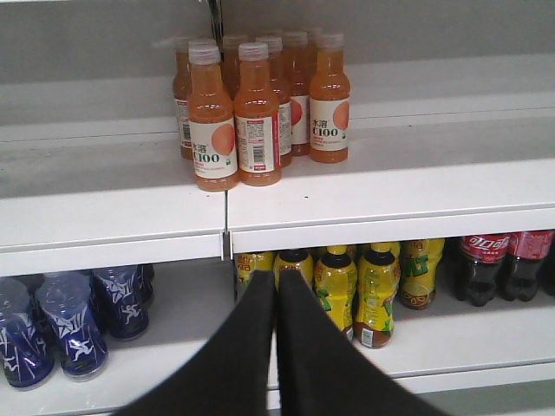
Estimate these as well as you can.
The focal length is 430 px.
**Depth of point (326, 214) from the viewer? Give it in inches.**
From the lens, point (326, 214) is about 21.8 inches away.

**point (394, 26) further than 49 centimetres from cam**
yes

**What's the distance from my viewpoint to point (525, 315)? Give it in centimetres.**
From where the picture was taken, point (525, 315) is about 79.2 centimetres away.

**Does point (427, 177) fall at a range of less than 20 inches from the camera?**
no

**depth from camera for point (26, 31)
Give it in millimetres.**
The distance between the lens and point (26, 31) is 716 millimetres.

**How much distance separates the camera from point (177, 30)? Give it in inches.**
Measured from the camera, point (177, 30) is 29.2 inches away.

